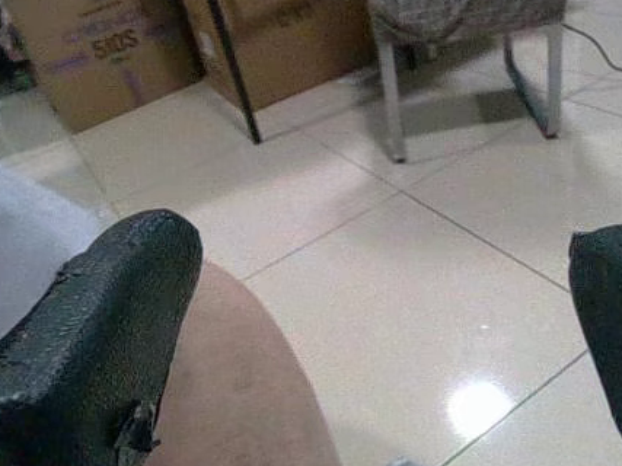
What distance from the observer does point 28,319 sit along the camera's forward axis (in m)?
0.072

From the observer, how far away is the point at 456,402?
0.858 m

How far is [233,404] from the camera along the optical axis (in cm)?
47.8

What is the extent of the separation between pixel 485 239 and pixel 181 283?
1051mm

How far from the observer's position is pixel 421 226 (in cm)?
116.7

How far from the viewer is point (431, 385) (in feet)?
2.910

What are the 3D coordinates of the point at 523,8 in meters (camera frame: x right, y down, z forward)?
(0.406, -0.430, 1.102)

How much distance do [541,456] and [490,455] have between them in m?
0.064

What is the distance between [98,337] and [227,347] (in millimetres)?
472

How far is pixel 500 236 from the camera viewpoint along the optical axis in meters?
1.093

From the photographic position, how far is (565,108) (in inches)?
54.27

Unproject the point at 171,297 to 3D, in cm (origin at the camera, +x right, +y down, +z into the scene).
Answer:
(-2.1, 1.0, 9.3)

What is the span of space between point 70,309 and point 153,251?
0.019 metres

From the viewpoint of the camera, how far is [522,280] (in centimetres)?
99.8

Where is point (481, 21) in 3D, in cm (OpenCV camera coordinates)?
(33.0, -41.1, 112.3)

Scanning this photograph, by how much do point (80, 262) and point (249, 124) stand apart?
4.929 feet

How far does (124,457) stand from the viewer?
2.95 inches
